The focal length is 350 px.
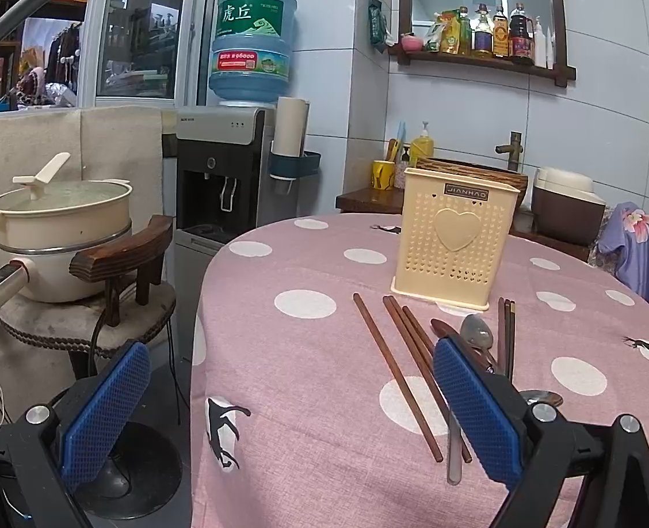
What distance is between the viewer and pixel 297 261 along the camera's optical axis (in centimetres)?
52.8

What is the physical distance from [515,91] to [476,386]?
1442 mm

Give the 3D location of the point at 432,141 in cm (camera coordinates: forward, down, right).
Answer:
(131.3, -48.0, 44.2)

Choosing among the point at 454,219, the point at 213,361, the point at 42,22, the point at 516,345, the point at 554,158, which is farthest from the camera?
the point at 554,158

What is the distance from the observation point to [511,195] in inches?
14.31

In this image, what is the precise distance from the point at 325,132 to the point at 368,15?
471mm

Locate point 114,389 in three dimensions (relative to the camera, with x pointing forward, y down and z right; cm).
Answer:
(7.9, 3.5, -5.5)

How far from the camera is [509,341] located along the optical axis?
13.42 inches

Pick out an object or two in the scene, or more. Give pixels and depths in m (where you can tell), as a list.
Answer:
- wooden chair (118, 290)
- cream pot (61, 227): 0.421 m
- cream perforated utensil holder (455, 240): 0.402 m
- water dispenser (222, 163)

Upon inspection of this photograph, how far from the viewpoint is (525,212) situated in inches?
43.98

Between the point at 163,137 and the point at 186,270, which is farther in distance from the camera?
the point at 186,270

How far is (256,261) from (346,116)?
740 millimetres

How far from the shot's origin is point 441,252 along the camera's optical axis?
0.41 metres

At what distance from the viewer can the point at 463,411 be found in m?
0.09

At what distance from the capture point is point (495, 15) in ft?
3.23

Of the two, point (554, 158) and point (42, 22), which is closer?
point (42, 22)

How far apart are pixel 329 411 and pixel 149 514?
2.635ft

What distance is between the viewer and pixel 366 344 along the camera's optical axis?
1.104 feet
